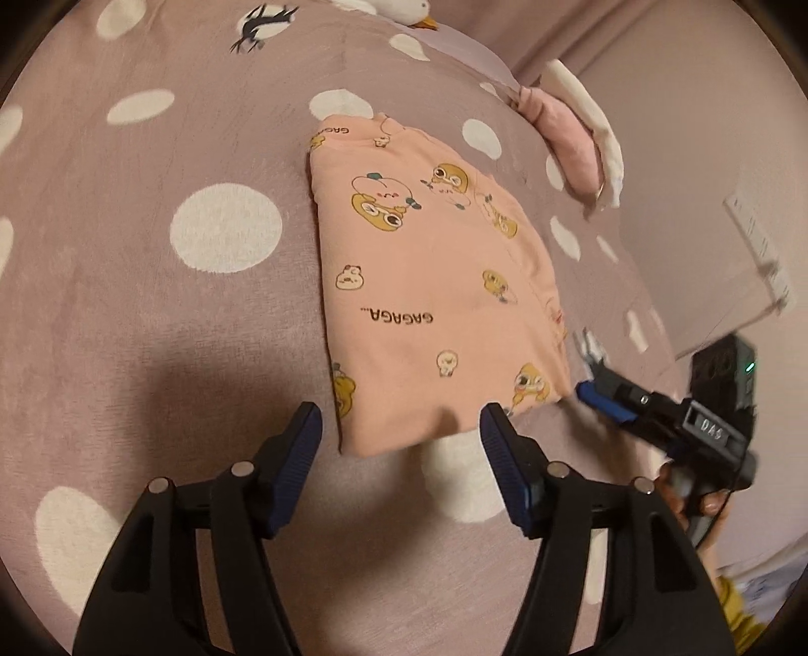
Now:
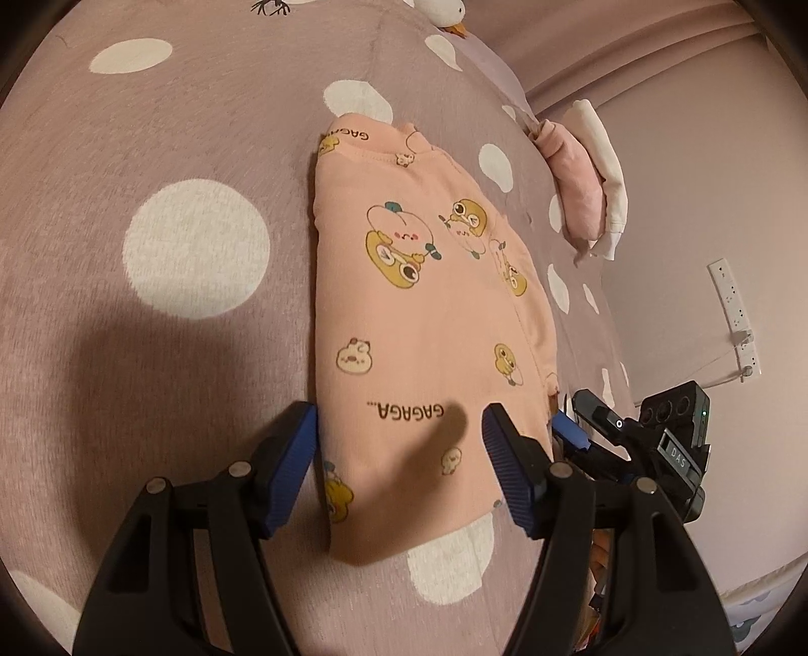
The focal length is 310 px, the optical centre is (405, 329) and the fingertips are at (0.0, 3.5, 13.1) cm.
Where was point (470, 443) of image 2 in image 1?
[465, 349]
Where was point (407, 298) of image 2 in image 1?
[392, 238]
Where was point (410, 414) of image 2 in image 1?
[400, 318]
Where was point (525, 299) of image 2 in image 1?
[518, 240]
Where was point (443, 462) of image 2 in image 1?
[439, 363]
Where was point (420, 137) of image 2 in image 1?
[392, 121]
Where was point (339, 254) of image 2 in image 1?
[331, 213]
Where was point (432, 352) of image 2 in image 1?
[417, 274]
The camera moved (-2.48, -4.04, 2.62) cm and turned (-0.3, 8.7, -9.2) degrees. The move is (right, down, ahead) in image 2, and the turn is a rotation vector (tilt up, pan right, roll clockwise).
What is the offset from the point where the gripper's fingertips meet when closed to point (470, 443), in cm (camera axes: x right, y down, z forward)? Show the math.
Same point in image 1: (465, 349)
Lens distortion: too large to triangulate
Depth ≈ 13.5 cm
Right of the camera ≈ 3.0 cm
Down from the camera ≈ 5.3 cm
Offset = (right, down, depth) - fingertips = (3.0, 5.3, 13.5) - (0.0, 3.5, 13.1) = (3.0, 1.8, 0.4) cm
Between the fingers? no
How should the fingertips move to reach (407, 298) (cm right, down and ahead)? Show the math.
Same point in image 1: (392, 238)
Lens distortion: small
Without the rotation = (392, 238) rotated by (0.3, -8.7, 9.2) degrees = (360, 230)
Shift in y = 230 - 298 = -68 px
Pixels from centre = 230 - 329 = -99 px
Depth = (focal length · move down - pixels from centre · move ahead) / shift = (310 · (-4.04) - (-99) · 2.62) / (-68) = (-1252.4 - (-259.38)) / (-68) = -993.02 / (-68) = 14.6 cm
Right of the camera = (x - centre x) · depth / focal length = (407 - 405) · 14.6 / 310 = 0.1 cm
Down from the camera = (y - centre y) · depth / focal length = (298 - 329) · 14.6 / 310 = -1.5 cm
Offset = (right, down, depth) - fingertips = (0.1, -1.5, 14.6) - (0.0, 3.5, 13.1) = (0.1, -5.0, 1.5) cm
Between the fingers? no
